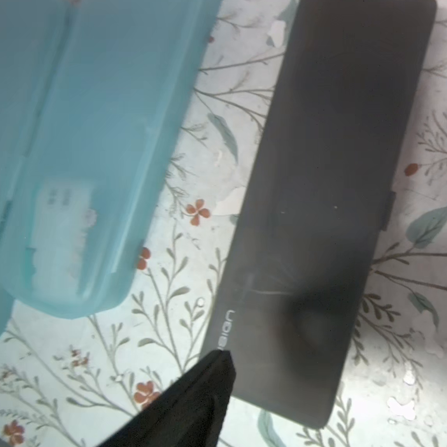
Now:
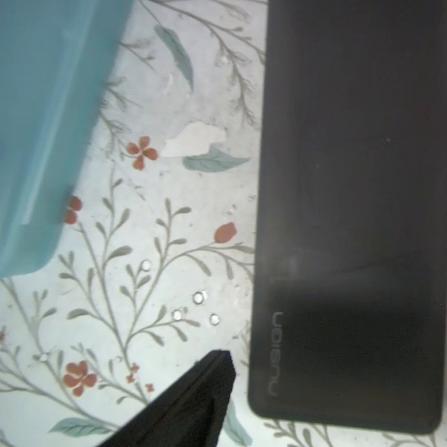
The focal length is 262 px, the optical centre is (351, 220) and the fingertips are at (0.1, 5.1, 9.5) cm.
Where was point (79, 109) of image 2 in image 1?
[152, 181]
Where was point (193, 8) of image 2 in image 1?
[237, 99]
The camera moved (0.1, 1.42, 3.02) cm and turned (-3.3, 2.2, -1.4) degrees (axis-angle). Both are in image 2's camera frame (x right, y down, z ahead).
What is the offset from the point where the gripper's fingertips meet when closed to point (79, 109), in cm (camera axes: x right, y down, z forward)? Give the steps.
In image 1: (152, 181)
Lens distortion: small
With the camera's turn undone = (152, 181) rotated by (3.3, -2.2, 1.4) degrees = (135, 159)
Parallax in x = 135 − 79 = 56 px
Pixels from centre = 135 − 351 = -216 px
Depth = (focal length × move right − pixels from centre × move ahead) / parallax = (262 × 0.1 − (-216) × 3.02) / 56 = (26.2 − (-652.32)) / 56 = 678.52 / 56 = 12.1 cm
Right of the camera ≈ -12.6 cm
Down from the camera ≈ -4.8 cm
From the fingertips = (right, down, depth) − fingertips = (-12.6, -4.8, 12.1) − (0.1, 5.1, 9.5) = (-12.7, -9.9, 2.6) cm
Between the fingers? no
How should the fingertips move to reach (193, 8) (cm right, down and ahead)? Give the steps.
In image 1: (237, 99)
Lens distortion: small
With the camera's turn undone = (237, 99) rotated by (3.3, -2.2, 1.4) degrees = (225, 75)
Parallax in y = 75 − 8 = 67 px
Pixels from centre = 75 − 220 = -145 px
Depth = (focal length × move down − pixels from centre × move ahead) / parallax = (262 × 1.42 − (-145) × 3.02) / 67 = (372.04 − (-437.9)) / 67 = 809.94 / 67 = 12.1 cm
Right of the camera ≈ -7.3 cm
Down from the camera ≈ -9.2 cm
From the fingertips = (right, down, depth) − fingertips = (-7.3, -9.2, 12.1) − (0.1, 5.1, 9.5) = (-7.4, -14.3, 2.6) cm
Between the fingers? no
